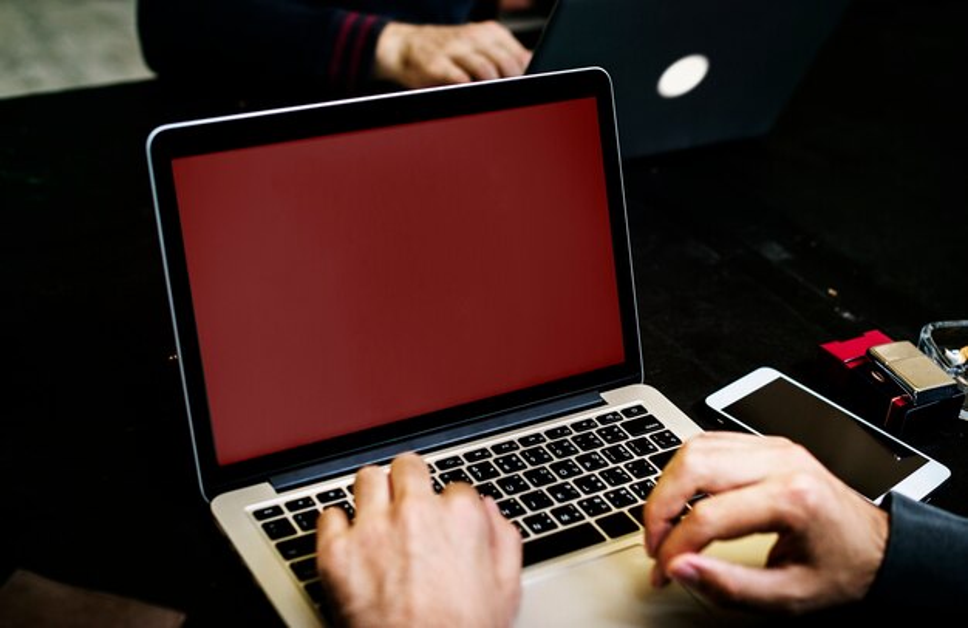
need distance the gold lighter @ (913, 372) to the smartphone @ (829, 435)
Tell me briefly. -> Around 2.9 in.
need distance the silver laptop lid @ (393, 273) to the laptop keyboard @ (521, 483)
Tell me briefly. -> Around 5.7 in.
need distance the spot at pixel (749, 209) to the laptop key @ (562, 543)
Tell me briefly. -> Around 19.1 in.
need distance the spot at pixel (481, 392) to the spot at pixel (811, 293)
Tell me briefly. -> Around 12.9 in.
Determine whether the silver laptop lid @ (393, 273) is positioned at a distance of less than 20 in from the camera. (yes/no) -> No.
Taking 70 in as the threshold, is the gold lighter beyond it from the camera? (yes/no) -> No.
